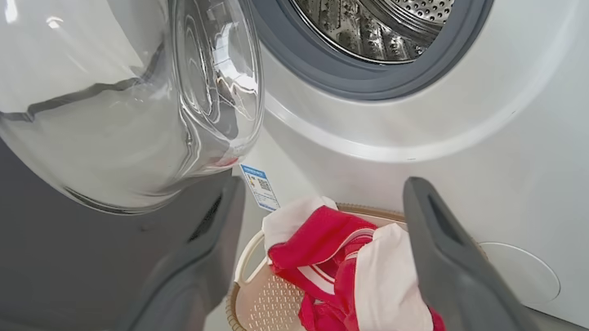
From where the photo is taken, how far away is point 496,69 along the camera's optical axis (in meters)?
0.353

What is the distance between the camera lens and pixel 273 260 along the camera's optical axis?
1.718ft

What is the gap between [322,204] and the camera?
1.850 feet

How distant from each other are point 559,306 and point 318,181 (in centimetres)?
34.0

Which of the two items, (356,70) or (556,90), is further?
(356,70)

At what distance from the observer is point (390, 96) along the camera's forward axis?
44.9 centimetres

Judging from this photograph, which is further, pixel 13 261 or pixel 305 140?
pixel 305 140

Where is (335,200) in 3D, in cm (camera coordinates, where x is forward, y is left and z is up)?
(62.0, -6.2, -5.4)

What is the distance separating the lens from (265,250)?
0.557 m

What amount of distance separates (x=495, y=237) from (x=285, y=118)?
30.6cm

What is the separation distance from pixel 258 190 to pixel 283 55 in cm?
32.3

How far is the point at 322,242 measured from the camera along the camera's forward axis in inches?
20.70

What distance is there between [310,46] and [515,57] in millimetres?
260

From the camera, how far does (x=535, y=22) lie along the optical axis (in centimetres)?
30.7

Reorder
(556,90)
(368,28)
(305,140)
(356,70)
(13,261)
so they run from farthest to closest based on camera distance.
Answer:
(368,28), (305,140), (356,70), (556,90), (13,261)

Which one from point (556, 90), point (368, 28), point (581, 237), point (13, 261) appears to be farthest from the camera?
point (368, 28)

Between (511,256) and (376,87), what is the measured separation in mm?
248

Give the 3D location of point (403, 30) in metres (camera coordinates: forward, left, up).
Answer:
(0.691, -0.194, 0.240)

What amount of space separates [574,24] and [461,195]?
8.68 inches

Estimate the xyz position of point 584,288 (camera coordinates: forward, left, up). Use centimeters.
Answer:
(42.4, -30.9, -13.1)

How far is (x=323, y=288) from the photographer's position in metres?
0.526

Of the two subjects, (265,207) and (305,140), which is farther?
(265,207)

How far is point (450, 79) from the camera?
391mm
